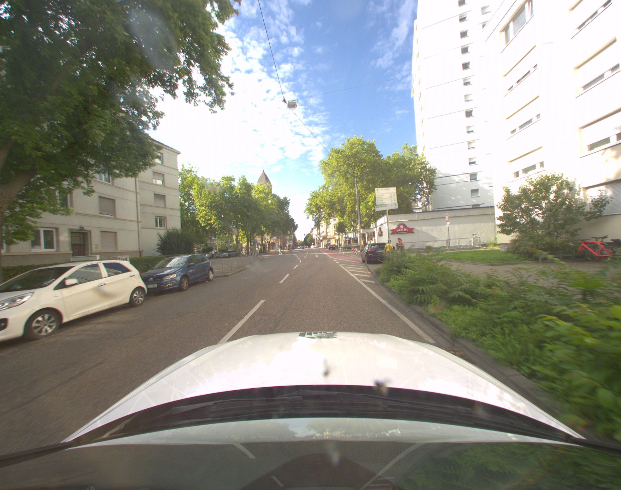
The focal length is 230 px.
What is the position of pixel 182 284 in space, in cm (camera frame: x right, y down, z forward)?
(-520, 157, 914)

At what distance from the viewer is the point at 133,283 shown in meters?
6.87

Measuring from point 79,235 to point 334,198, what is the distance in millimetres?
27155

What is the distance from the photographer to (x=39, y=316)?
4.56m

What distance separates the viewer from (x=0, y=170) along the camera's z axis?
7.42 meters

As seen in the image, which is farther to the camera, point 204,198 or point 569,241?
point 204,198

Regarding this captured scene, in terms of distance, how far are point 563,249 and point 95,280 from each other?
1755cm

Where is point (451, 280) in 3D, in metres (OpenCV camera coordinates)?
(2.85, 0.76, 4.87)

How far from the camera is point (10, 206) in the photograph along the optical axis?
303 inches

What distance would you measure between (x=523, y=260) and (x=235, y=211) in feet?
147

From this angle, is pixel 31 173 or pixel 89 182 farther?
pixel 89 182

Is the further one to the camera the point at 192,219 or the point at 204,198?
the point at 192,219

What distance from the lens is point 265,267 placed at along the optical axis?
1785cm

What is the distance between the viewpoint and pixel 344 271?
1302cm

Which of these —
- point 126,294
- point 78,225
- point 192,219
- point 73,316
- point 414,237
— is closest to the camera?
point 73,316

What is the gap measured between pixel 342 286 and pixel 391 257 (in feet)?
7.05

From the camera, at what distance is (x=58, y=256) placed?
16631 millimetres

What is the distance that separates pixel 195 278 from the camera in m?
10.3

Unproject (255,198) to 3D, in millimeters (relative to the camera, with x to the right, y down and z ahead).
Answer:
(-15420, -11715, 60561)

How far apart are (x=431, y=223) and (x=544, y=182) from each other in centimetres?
1616

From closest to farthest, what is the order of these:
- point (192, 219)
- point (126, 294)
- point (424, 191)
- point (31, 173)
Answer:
1. point (126, 294)
2. point (31, 173)
3. point (424, 191)
4. point (192, 219)

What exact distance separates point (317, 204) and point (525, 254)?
1276 inches

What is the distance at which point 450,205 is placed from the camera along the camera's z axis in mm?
41355
